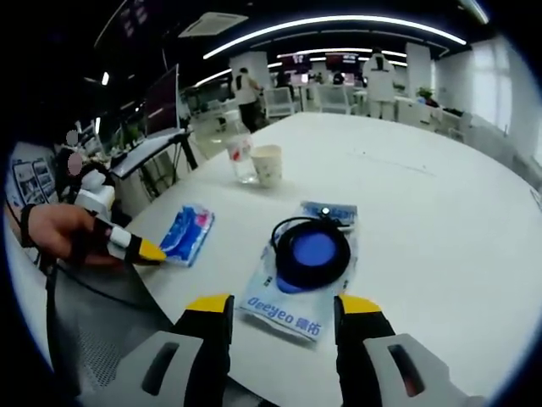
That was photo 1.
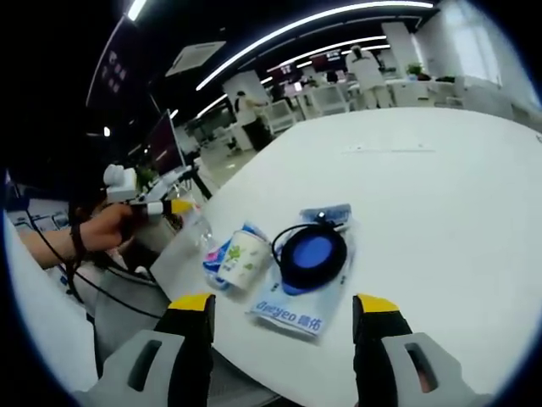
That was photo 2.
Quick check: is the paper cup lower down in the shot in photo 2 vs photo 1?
yes
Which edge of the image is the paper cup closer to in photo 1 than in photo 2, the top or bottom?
top
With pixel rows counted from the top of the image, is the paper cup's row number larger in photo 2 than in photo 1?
yes
